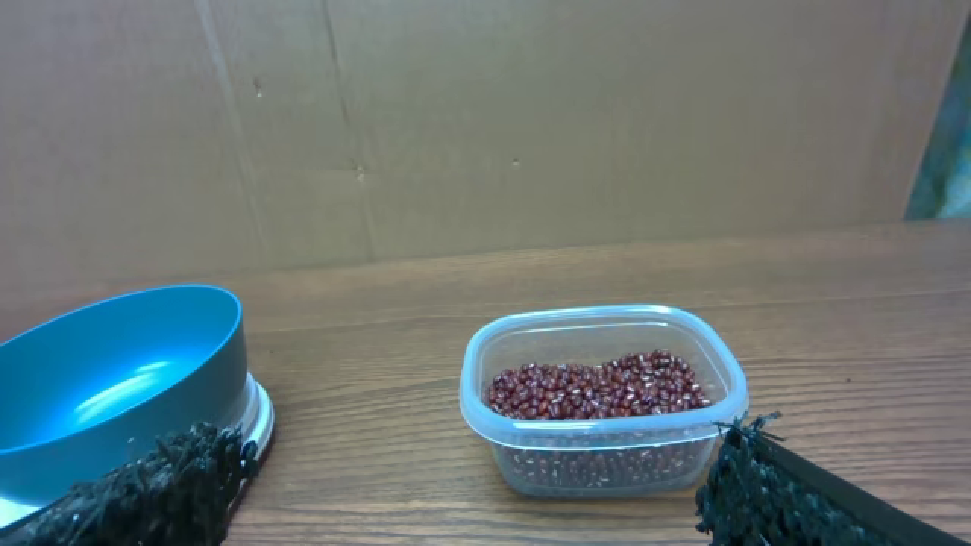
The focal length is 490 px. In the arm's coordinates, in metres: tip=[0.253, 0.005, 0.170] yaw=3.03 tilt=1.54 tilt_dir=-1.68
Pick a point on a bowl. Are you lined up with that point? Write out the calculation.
Bowl: pixel (123, 378)
Where the gripper would land if lowered straight down: below the picture
Gap right in the picture ≈ -0.288 m
Gap up in the picture ≈ 0.223 m
Picture right, in the arm's axes = (cos(yaw), sin(yaw)) = (cos(3.03), sin(3.03)) = (-0.994, 0.111)
Picture up, in the arm's axes = (-sin(yaw), cos(yaw)) = (-0.111, -0.994)
Move = gap right × picture right + gap up × picture up = -0.288 × (-0.994, 0.111) + 0.223 × (-0.111, -0.994) = (0.262, -0.254) m
New position = tip + move = (0.253, 0.005) + (0.262, -0.254) = (0.515, -0.249) m
Distance to move = √(0.262² + (-0.254)²) = 0.365 m
Lined up (within 0.02 m)? 0.365 ≥ 0.02, so no
